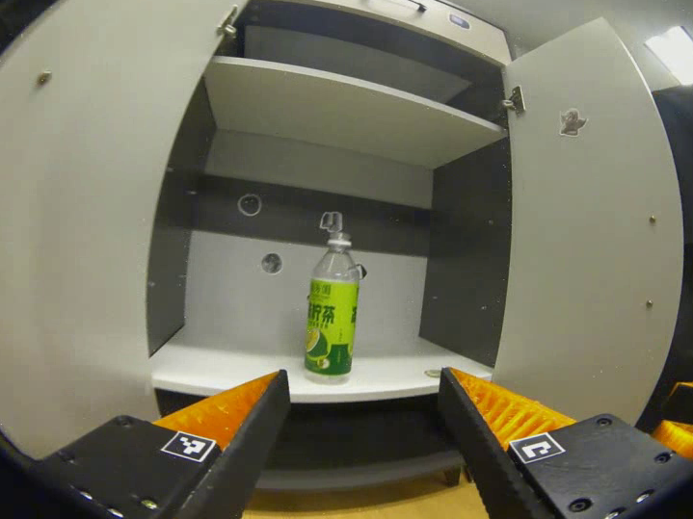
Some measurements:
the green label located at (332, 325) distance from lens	35.2 cm.
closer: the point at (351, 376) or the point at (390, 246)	The point at (351, 376).
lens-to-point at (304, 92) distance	38.0 cm.
